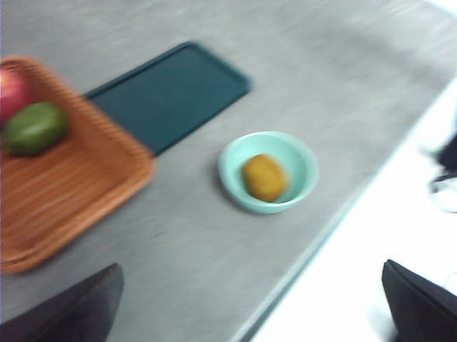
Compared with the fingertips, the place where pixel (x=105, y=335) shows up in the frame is lower.
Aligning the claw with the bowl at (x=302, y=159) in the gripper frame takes 7 centimetres right and 7 centimetres down.
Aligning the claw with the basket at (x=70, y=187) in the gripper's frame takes 23 centimetres left and 9 centimetres down.
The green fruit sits 43 centimetres from the camera.
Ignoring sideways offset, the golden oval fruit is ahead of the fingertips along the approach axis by 33 centimetres.
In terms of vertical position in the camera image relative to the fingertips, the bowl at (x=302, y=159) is further up.
